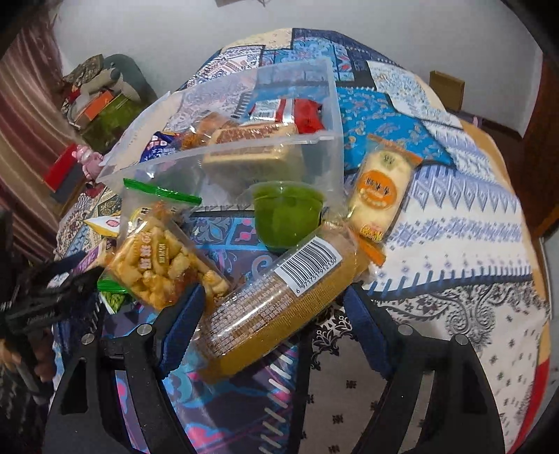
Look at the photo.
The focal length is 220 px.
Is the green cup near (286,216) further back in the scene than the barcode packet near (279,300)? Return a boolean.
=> true
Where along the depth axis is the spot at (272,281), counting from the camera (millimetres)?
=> 109 mm or so.
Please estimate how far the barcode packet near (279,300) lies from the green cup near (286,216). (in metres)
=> Roughly 0.056 m.
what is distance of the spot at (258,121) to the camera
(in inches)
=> I'd estimate 6.6 in.
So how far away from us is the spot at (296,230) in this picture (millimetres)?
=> Somewhere near 137 mm.
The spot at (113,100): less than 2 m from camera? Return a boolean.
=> true
